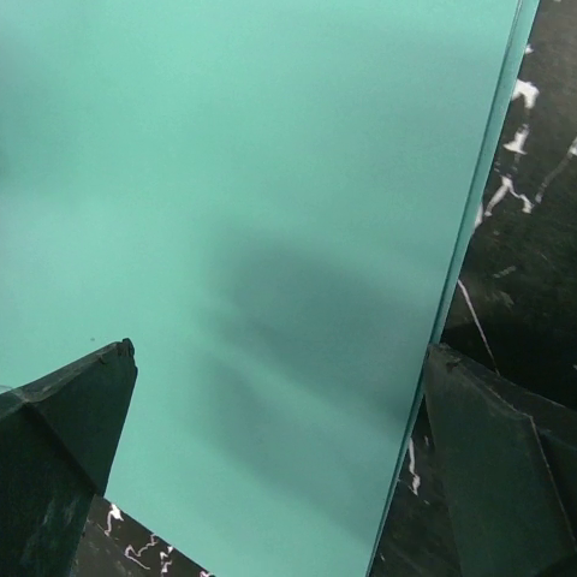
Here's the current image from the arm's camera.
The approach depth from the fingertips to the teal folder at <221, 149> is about 6.7 centimetres.
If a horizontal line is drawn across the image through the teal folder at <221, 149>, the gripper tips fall below it.
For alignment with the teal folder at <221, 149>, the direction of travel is left.
